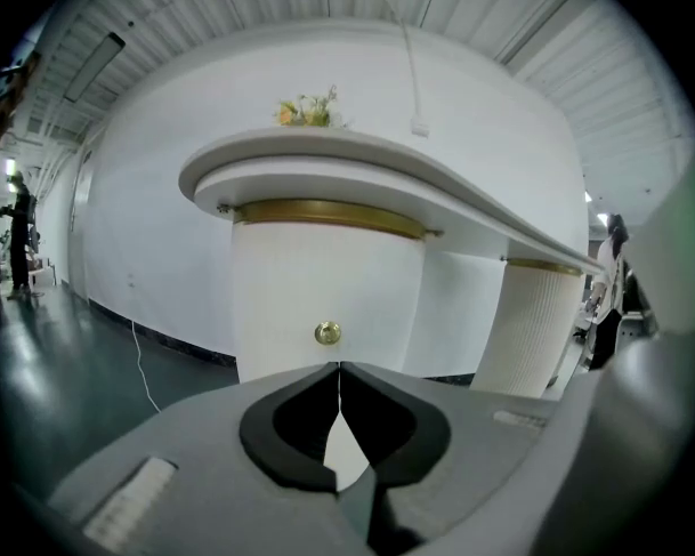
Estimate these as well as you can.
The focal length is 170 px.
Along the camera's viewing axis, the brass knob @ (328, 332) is 178 mm out.
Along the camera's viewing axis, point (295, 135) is 91 mm out.
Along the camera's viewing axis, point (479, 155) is 706 mm out.
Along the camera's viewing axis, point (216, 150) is 94 mm out.
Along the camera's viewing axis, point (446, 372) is 814 mm out.
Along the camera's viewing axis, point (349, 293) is 180 mm out.
